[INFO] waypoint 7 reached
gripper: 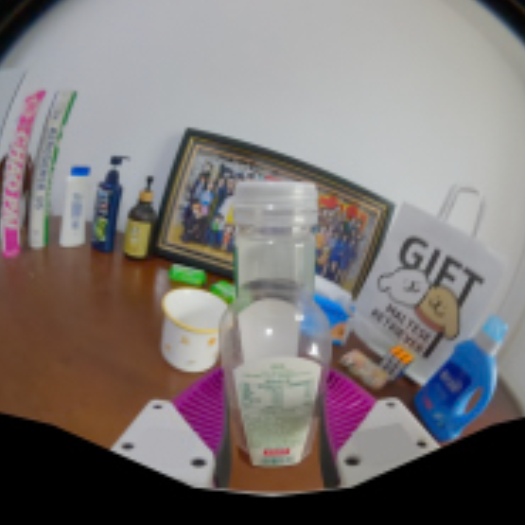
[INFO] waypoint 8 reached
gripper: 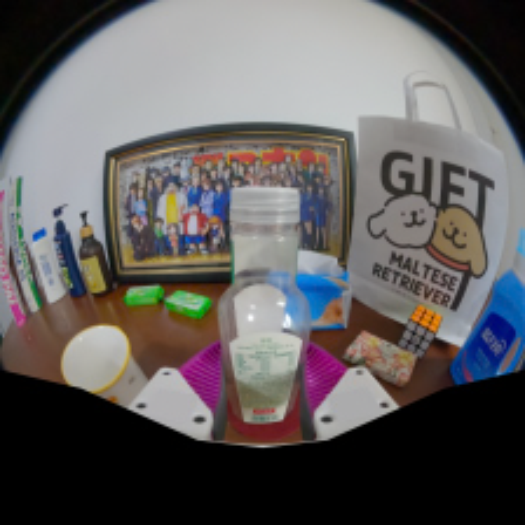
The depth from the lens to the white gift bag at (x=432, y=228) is 22.2 cm.
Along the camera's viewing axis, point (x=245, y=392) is 11.2 cm out.
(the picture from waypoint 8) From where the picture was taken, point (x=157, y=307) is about 35.0 cm away.
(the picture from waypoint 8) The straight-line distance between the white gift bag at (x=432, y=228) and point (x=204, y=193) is 42.8 cm.
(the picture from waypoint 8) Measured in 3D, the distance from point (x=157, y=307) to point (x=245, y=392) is 30.5 cm.
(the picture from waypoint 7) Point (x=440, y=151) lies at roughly 62.2 cm from the camera.
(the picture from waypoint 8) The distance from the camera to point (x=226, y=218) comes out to 42.0 cm.
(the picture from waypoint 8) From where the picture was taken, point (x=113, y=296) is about 37.3 cm away.
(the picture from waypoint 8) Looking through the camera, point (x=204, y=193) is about 40.4 cm away.
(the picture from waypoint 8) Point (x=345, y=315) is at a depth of 29.1 cm.
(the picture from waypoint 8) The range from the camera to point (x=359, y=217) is 32.7 cm.
